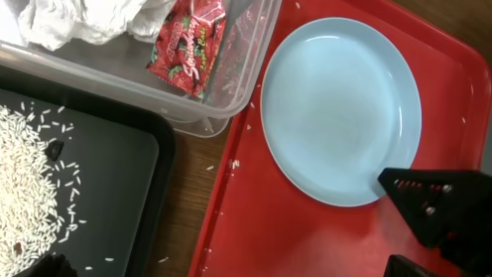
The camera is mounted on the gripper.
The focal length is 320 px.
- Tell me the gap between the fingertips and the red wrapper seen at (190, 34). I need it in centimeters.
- 22.8cm
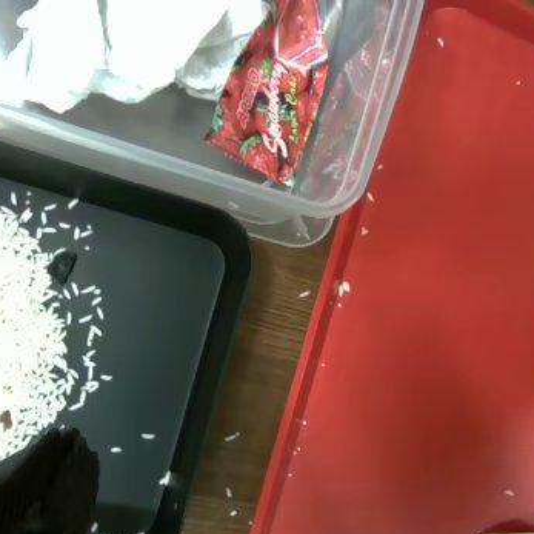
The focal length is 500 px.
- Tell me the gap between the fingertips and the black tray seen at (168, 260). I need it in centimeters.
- 19.9cm
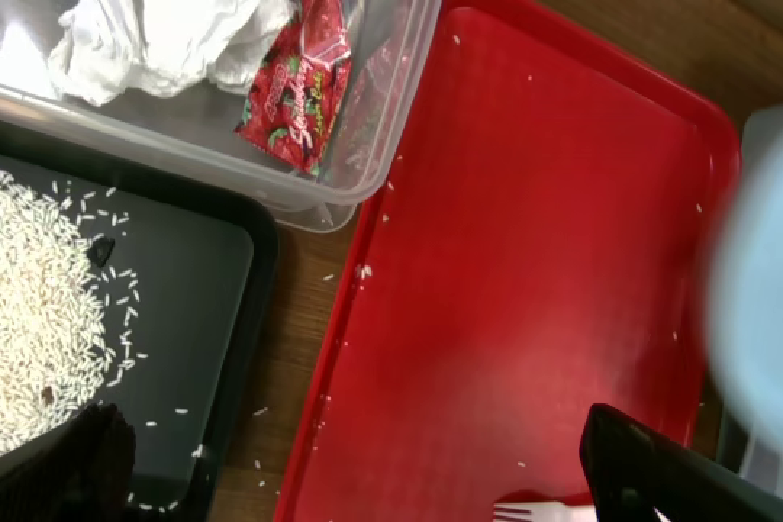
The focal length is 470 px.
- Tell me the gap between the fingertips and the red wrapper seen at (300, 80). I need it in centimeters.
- 22.9cm
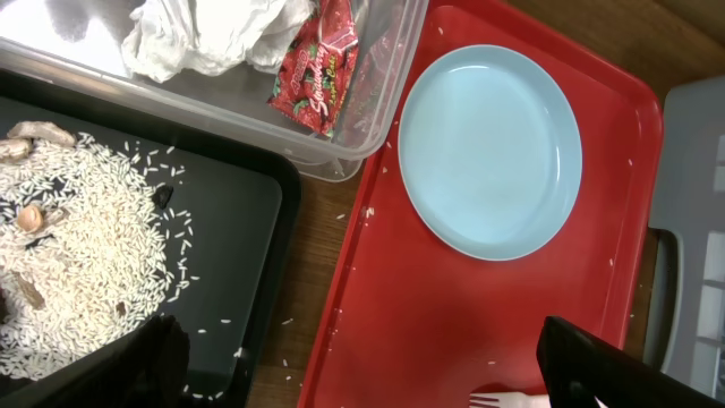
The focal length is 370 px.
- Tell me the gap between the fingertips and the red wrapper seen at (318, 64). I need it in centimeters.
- 22.8cm
